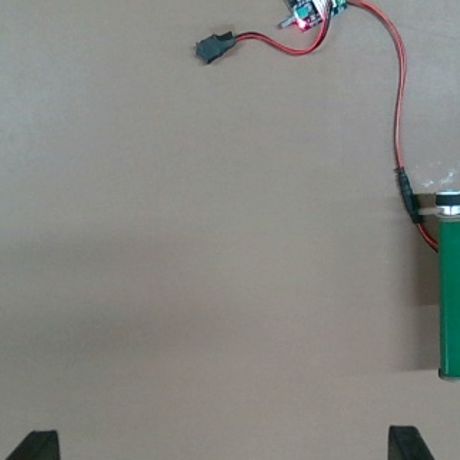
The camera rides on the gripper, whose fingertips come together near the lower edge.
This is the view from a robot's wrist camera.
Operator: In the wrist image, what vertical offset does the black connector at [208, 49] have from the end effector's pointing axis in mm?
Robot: 203 mm up
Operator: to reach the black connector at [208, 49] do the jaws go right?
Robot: nope
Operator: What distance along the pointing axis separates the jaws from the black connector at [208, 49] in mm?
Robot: 384 mm
